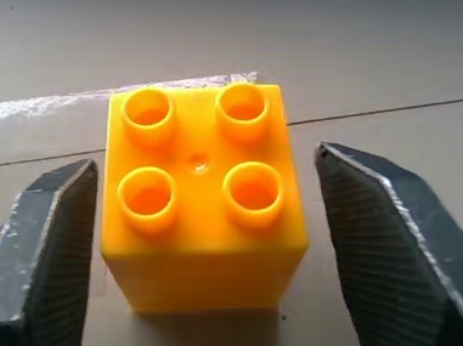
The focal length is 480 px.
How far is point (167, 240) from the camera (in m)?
0.079
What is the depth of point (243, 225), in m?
0.077
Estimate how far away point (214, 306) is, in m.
0.101
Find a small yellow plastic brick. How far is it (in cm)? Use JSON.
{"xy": [204, 227], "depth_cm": 8.0}
